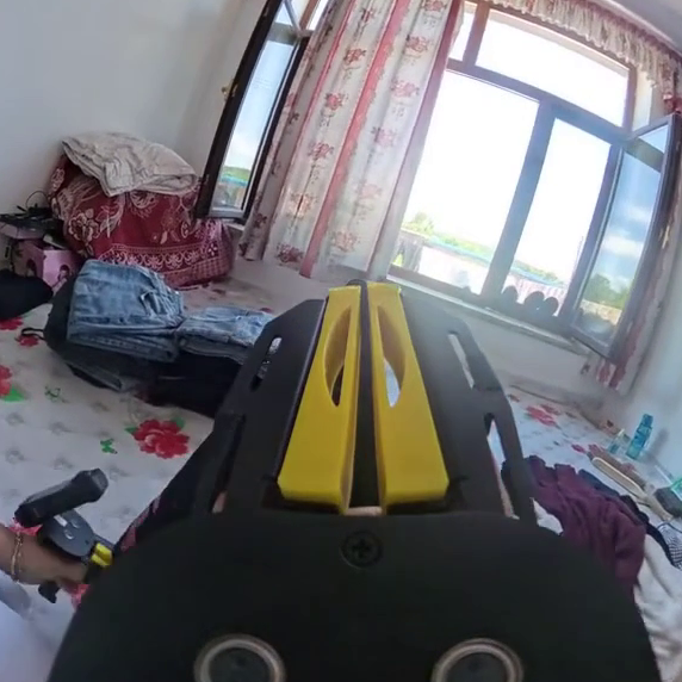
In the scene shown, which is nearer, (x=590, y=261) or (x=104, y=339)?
(x=104, y=339)

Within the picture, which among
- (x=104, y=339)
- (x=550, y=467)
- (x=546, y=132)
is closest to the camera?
(x=104, y=339)

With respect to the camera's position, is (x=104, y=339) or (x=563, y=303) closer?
(x=104, y=339)

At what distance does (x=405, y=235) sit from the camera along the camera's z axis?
2207 millimetres

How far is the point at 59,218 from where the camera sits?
117.4 cm

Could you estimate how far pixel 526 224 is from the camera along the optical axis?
1.998 m

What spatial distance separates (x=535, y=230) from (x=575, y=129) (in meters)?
0.828

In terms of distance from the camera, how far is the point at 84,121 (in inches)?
46.88

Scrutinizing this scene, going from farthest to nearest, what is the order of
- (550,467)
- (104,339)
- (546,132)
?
(546,132) > (550,467) > (104,339)

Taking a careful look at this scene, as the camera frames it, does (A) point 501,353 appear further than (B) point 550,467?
Yes

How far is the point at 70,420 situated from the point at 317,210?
5.578ft

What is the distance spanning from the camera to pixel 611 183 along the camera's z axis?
1698 millimetres

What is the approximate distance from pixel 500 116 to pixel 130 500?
8.988ft

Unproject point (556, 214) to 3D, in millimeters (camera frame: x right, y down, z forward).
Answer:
(1512, -840, 1920)

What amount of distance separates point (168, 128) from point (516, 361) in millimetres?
2864

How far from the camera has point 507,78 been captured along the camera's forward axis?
1.678 meters

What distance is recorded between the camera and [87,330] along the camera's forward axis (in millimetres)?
793

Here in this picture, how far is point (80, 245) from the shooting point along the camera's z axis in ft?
3.919

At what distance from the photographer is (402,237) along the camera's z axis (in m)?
2.207

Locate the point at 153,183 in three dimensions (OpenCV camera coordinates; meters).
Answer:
(-0.959, -0.759, 1.400)

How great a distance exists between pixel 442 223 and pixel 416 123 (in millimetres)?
710

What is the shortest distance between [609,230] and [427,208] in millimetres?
1345

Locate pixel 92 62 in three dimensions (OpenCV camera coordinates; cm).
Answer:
(-130.7, -134.3, 102.0)
